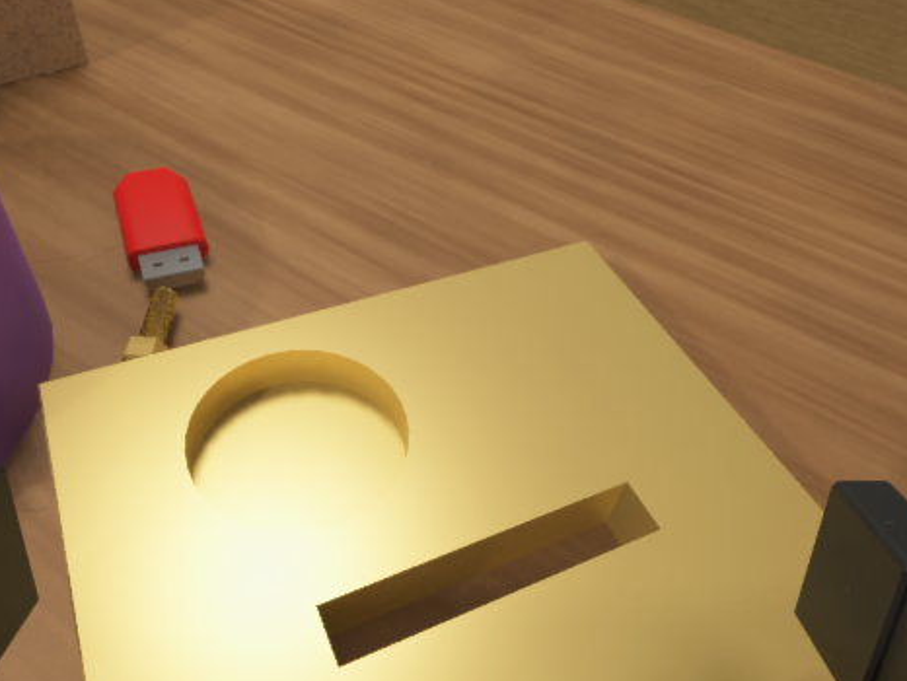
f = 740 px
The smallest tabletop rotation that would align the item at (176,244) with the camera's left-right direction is 66°.
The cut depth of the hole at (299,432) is 10mm.
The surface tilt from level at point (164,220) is 0°.
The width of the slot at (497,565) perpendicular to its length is 10mm.
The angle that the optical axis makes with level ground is 47°.
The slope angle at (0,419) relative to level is 90°.
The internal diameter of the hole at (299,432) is 41mm.
